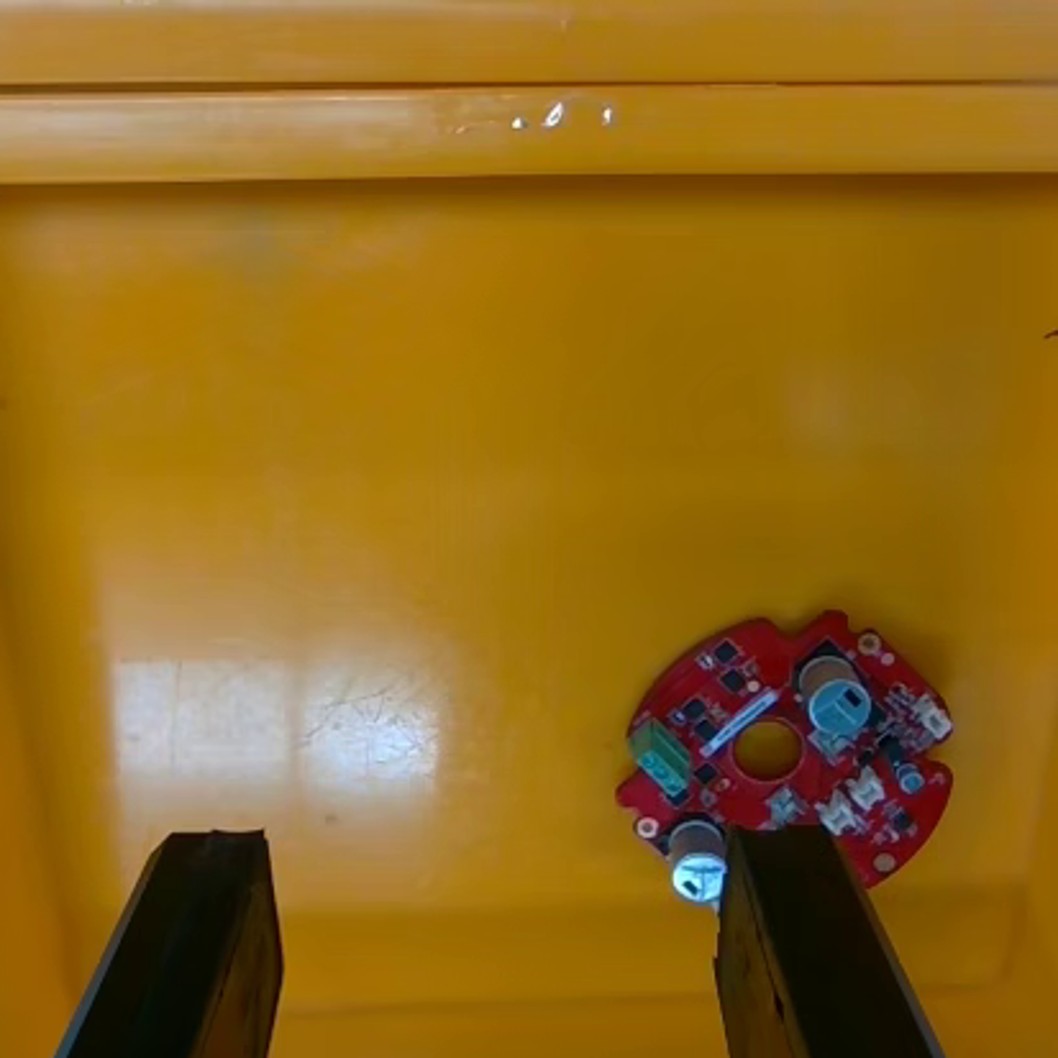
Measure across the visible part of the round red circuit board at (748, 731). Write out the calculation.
Physical span ≈ 8.8 cm
Opposite edges: (635, 713), (941, 763)
Span in pixels = √((941 - 635)² + (763 - 713)²) = 310 px
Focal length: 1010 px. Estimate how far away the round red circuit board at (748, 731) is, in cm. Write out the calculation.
Depth = focal length × physical span / span in pixels = 1010 × 8.8 / 310 = 28.7 cm
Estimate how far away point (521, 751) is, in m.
0.29
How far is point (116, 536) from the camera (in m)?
0.26
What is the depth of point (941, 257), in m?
0.25
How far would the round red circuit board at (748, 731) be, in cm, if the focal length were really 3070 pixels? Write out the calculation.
Depth = focal length × physical span / span in pixels = 3070 × 8.8 / 310 = 87.1 cm
